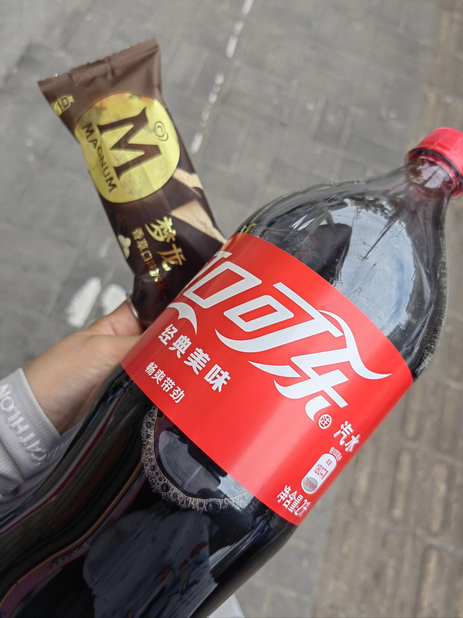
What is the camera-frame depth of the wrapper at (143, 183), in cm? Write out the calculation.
Edges: (86, 63), (182, 289)
Physical size across the line of sight ≈ 14.1 cm
Size in the image = √((182 − 86)² + (289 − 63)²) = 246 px
Focal length ≈ 480 px
Distance = focal length × physical size / size in the image = 480 × 14.1 / 246 = 27.5 cm
